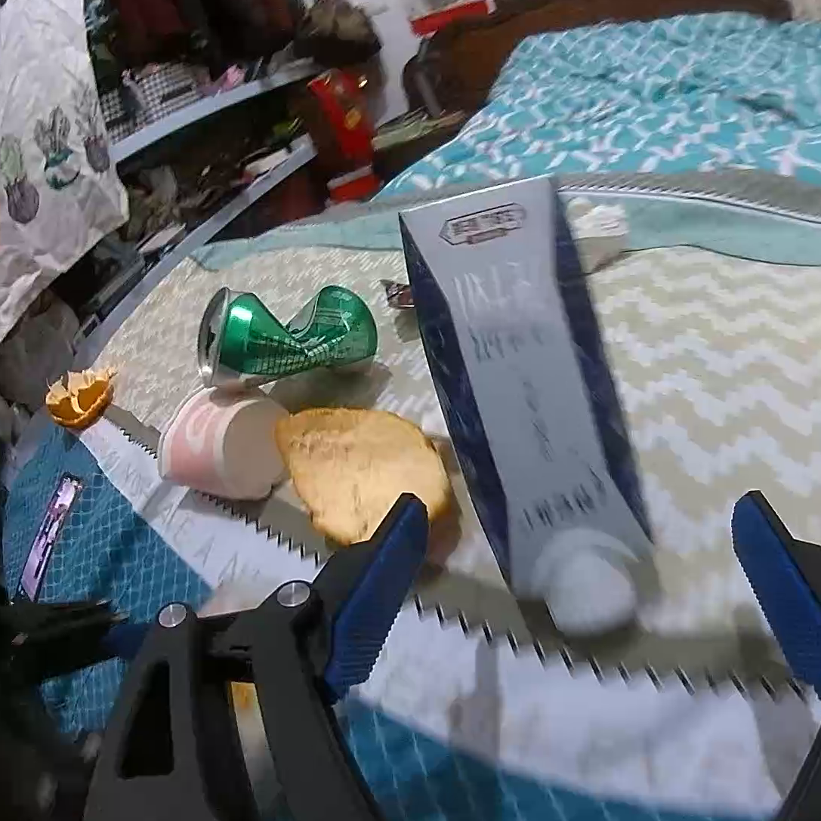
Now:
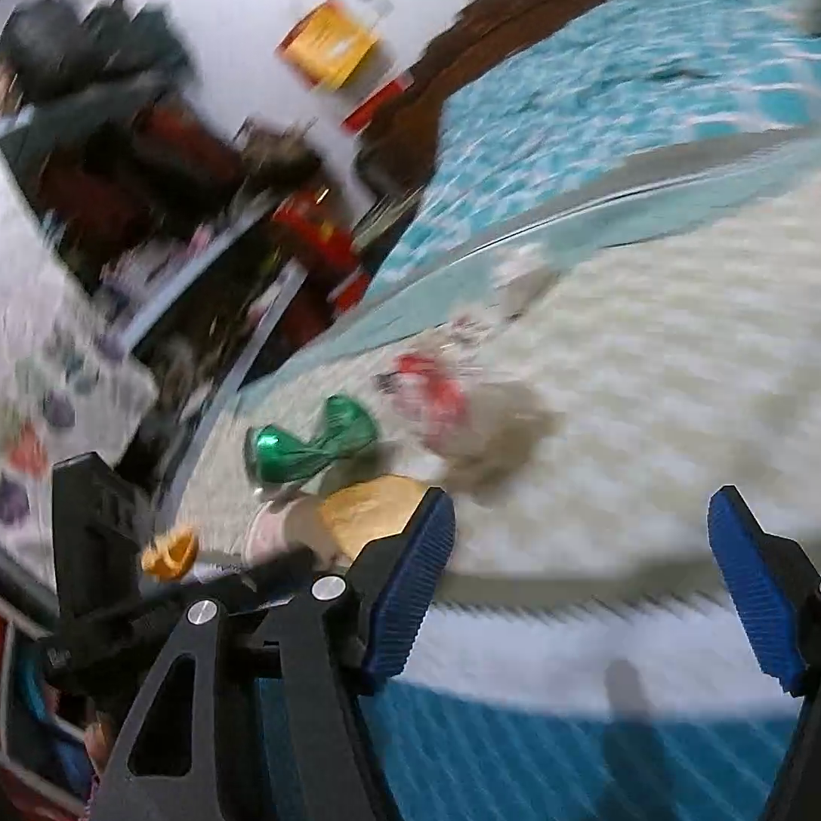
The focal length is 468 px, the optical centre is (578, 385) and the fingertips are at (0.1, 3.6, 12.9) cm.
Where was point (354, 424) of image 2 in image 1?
[355, 329]
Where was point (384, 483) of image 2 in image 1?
[369, 416]
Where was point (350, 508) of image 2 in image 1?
[316, 433]
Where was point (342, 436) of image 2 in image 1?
[336, 341]
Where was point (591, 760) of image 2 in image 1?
out of view
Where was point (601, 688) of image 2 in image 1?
[588, 759]
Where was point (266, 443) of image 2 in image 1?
[239, 317]
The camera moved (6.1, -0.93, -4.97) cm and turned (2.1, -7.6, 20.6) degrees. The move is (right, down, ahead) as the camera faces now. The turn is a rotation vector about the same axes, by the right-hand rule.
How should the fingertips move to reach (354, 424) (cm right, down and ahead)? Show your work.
Same point in image 1: (355, 329)
Lens distortion: significant, but it mostly cancels in the depth
With the camera's turn undone = (355, 329) rotated by (-2.1, 7.6, -20.6) degrees = (424, 415)
Disparity in x = 424 - 354 = 70 px
Pixels from centre = 424 - 578 = -154 px
Depth = (focal length * move right - pixels from centre * move ahead) / disparity = (468 * 6.1 - (-154) * (-4.97)) / 70 = (2854.8 - 765.38) / 70 = 2089.42 / 70 = 29.8 cm
Right of the camera ≈ -15.7 cm
Down from the camera ≈ 2.7 cm
From the fingertips = (right, down, depth) - fingertips = (-15.7, 2.7, 29.8) - (0.1, 3.6, 12.9) = (-15.8, -0.9, 16.9) cm
Is that point where the fingertips would close? no
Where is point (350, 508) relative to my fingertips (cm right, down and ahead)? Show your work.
Same point in image 1: (316, 433)
Lens distortion: too large to triangulate
Depth by eye ≈ 26.2 cm
Right of the camera ≈ -14.4 cm
Down from the camera ≈ 7.8 cm
From the fingertips = (right, down, depth) - fingertips = (-14.4, 7.8, 26.2) - (0.1, 3.6, 12.9) = (-14.5, 4.2, 13.3) cm
Is that point where the fingertips would close? no
